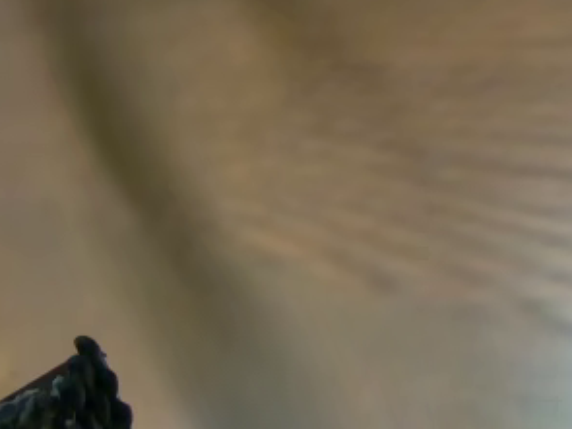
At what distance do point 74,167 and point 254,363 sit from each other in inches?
8.22

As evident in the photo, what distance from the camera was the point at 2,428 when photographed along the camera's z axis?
0.082 m

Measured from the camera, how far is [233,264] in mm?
374

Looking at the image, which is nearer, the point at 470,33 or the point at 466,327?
the point at 470,33

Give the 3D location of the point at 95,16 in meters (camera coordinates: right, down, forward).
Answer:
(-0.113, -0.121, 0.401)

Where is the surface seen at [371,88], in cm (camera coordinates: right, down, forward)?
(3.5, -5.2, 25.3)

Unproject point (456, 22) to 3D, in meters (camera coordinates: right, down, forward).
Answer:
(0.060, -0.068, 0.212)

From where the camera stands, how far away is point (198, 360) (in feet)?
1.458

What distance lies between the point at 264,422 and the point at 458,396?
165 millimetres

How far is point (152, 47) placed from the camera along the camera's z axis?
366 millimetres

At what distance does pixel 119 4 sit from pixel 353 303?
0.720 feet

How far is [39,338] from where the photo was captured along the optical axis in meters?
0.680

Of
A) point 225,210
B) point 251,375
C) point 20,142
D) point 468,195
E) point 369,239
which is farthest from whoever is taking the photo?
point 20,142

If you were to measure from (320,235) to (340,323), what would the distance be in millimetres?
46

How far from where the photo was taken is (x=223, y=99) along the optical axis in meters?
0.332

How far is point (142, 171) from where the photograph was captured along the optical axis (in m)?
0.420

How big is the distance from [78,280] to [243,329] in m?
0.219

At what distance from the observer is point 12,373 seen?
0.789 m

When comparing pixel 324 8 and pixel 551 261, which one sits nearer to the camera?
pixel 551 261

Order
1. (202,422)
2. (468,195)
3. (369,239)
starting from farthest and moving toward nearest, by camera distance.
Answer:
(202,422) > (369,239) > (468,195)

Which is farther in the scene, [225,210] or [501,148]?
[225,210]

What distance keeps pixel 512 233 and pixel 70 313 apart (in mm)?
462

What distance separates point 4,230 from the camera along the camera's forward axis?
0.652 m
